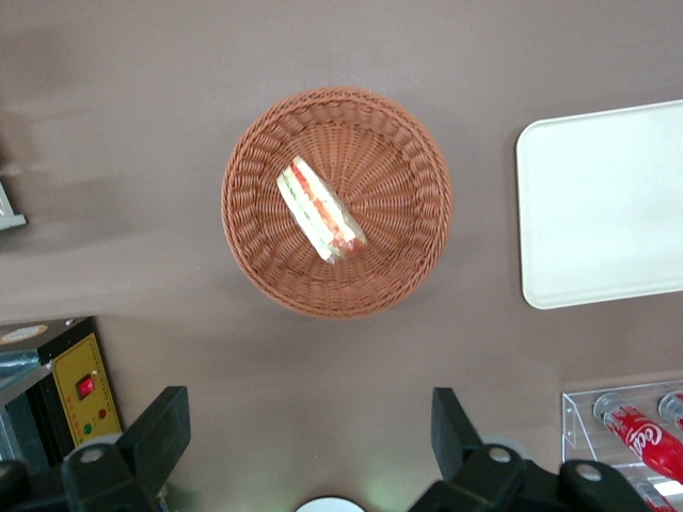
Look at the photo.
the basket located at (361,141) position wrt fingertips (cm; count right and up and forward as positive) = +4, +14, +41
